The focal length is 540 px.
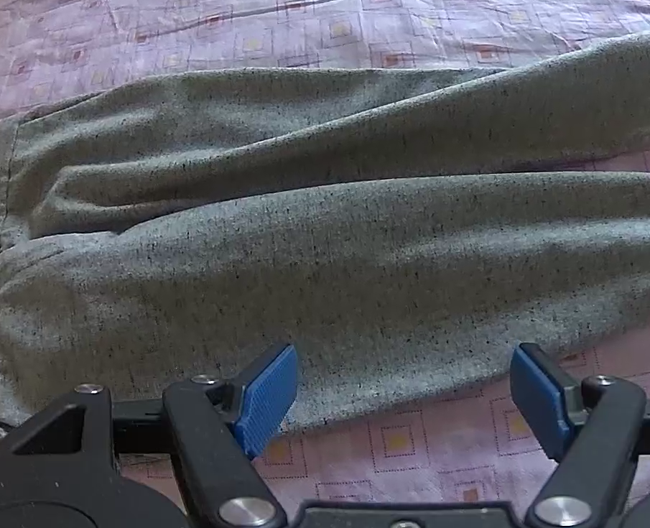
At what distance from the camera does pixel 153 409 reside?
102mm

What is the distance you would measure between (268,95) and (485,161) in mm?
186

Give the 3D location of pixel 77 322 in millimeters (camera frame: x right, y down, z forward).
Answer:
(-181, 44, 358)

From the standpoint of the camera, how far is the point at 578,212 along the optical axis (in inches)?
13.59

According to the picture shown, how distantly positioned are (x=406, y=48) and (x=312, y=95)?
0.095 meters

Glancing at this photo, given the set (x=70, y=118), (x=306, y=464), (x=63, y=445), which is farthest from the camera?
(x=70, y=118)

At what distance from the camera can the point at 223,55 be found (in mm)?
468

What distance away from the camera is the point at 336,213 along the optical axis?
0.357m

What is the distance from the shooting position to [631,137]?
36.3 centimetres

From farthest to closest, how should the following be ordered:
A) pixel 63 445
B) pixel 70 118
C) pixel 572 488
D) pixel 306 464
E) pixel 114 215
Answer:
pixel 70 118 → pixel 114 215 → pixel 306 464 → pixel 63 445 → pixel 572 488

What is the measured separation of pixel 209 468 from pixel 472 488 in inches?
11.20

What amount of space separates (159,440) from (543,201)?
31.8 centimetres

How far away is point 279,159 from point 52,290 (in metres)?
0.198

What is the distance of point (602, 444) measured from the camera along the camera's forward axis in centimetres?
7.4

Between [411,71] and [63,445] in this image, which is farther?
[411,71]

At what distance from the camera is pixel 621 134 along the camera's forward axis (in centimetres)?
36.6

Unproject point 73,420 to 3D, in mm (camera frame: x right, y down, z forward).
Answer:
(-50, 31, 94)

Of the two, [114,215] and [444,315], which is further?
[114,215]

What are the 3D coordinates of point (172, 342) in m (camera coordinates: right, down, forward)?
(-0.106, 0.054, 0.358)

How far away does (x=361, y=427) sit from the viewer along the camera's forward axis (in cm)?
33.9

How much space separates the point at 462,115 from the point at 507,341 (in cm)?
16.4

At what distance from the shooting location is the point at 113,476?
70mm
